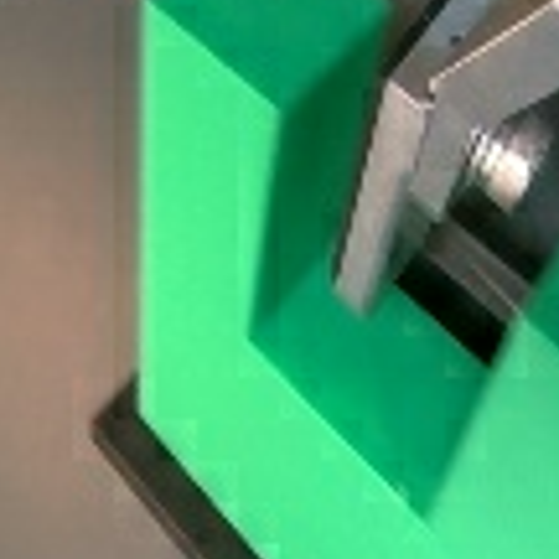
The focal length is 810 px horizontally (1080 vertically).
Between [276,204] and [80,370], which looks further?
[80,370]

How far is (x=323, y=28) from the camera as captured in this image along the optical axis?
0.444 feet

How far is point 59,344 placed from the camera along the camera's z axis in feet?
0.844

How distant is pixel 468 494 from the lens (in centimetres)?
13.4

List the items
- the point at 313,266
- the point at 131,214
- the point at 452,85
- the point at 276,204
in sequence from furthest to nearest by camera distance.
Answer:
the point at 131,214 → the point at 313,266 → the point at 276,204 → the point at 452,85

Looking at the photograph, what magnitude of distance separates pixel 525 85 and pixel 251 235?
5.1cm

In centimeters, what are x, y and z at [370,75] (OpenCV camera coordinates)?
(1.6, -2.7, 14.7)

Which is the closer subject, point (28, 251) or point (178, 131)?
point (178, 131)

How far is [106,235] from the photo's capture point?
25.0 centimetres

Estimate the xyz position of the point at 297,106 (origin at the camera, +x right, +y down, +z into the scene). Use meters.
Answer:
(0.003, -0.020, 0.127)

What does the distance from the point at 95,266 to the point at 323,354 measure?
11.4 cm

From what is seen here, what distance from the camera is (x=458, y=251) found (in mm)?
160

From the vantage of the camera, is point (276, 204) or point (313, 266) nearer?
point (276, 204)

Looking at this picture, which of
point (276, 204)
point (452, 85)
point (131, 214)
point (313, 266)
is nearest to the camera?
point (452, 85)

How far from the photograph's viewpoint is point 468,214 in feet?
0.670

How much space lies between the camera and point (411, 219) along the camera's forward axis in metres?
0.134

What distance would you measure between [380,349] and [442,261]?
17 mm

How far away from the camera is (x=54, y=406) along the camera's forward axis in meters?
0.258

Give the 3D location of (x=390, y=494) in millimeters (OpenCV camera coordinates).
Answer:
(19, 28, 149)

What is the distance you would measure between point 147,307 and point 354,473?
0.056 meters

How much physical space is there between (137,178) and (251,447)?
0.305ft

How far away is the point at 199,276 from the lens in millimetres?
161

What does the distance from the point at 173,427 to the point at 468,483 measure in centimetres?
8.5
